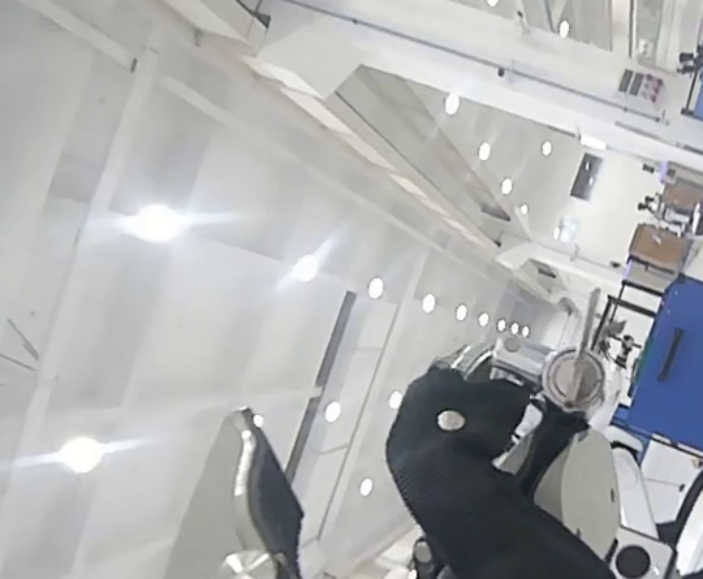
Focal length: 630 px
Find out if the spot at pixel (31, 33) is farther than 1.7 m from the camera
yep
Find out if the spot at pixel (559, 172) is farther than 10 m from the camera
nope
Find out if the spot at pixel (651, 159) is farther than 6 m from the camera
nope
